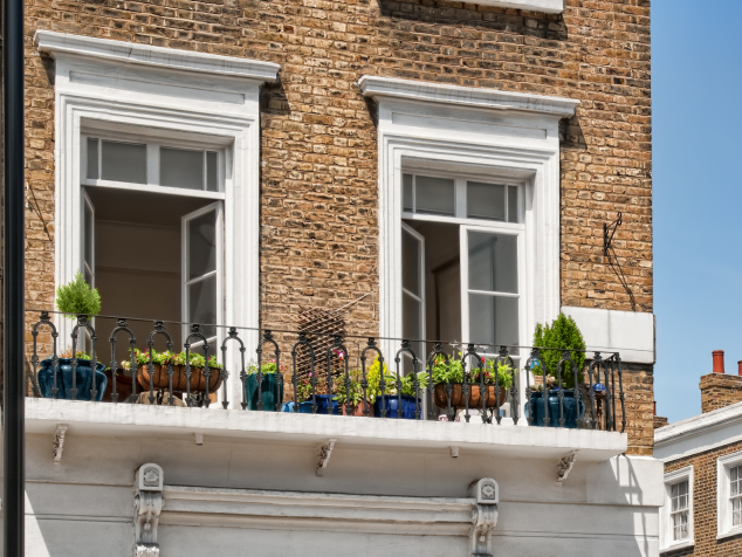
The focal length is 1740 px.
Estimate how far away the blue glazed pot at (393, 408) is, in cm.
1385.2
